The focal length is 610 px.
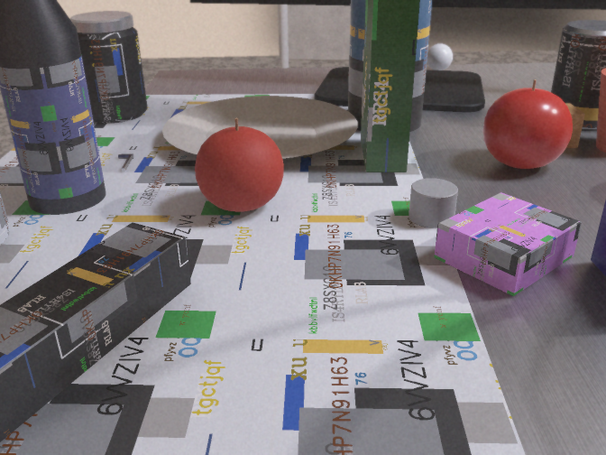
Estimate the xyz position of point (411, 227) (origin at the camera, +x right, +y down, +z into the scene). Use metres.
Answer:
(0.089, 0.000, 0.503)

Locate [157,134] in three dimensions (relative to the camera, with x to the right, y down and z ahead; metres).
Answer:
(-0.170, -0.109, 0.710)

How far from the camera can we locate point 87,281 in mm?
365

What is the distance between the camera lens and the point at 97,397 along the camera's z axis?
13.19 inches

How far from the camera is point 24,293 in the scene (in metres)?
0.354

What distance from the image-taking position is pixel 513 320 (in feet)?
1.294

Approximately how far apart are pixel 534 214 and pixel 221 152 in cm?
24.5

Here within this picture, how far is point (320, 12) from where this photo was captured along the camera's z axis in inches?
82.40

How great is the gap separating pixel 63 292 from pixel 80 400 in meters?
0.064

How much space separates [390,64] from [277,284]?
0.244 m

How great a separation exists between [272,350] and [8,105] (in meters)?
0.306

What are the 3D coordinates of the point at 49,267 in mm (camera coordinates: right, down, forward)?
(-190, 30, 454)

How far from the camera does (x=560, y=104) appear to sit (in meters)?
0.571

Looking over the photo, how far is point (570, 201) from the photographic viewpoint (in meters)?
0.543

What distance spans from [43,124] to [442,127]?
1.435 feet

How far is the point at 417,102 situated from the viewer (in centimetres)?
69.7

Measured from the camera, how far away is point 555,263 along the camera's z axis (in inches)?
17.44
